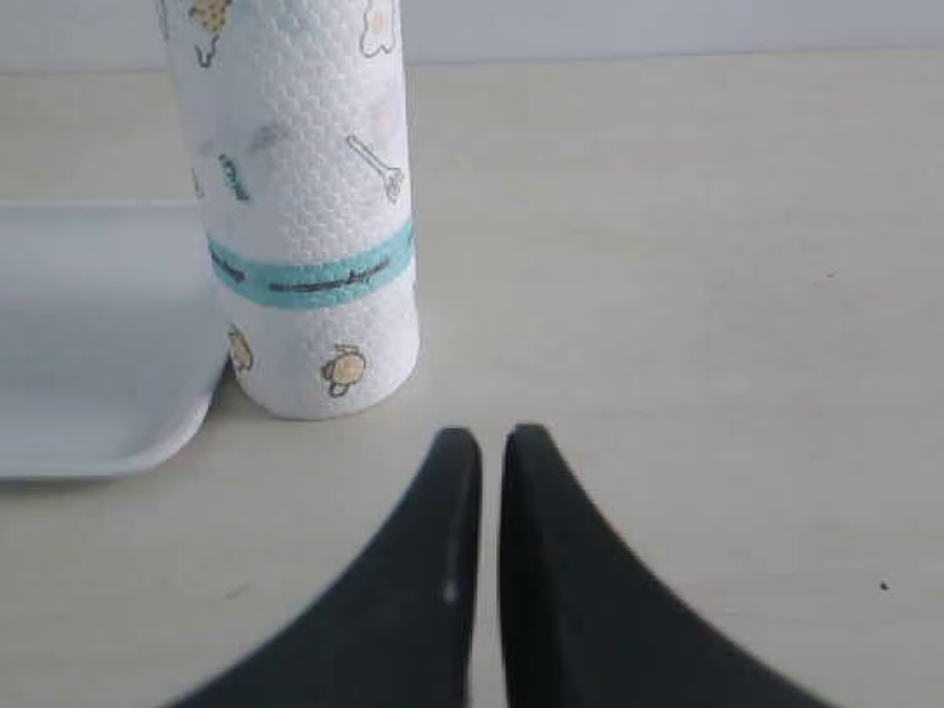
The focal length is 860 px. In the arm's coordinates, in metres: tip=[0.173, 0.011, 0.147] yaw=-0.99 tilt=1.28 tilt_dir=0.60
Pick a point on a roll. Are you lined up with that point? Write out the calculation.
Roll: pixel (292, 138)
Going straight down, the gripper lands: below the picture
Offset right in the picture ≈ -0.072 m
Offset up in the picture ≈ 0.184 m
Picture right, in the arm's axes = (cos(yaw), sin(yaw)) = (cos(-0.99), sin(-0.99)) = (0.549, -0.836)
Picture up, in the arm's axes = (-sin(yaw), cos(yaw)) = (0.836, 0.549)
Move = offset right × picture right + offset up × picture up = -0.072 × (0.549, -0.836) + 0.184 × (0.836, 0.549) = (0.114, 0.161) m
Goal = tip + move = (0.173, 0.011) + (0.114, 0.161) = (0.287, 0.172) m
Length of the move = √(0.114² + 0.161²) = 0.197 m
Lined up (within 0.02 m)? 0.197 ≥ 0.02, so no
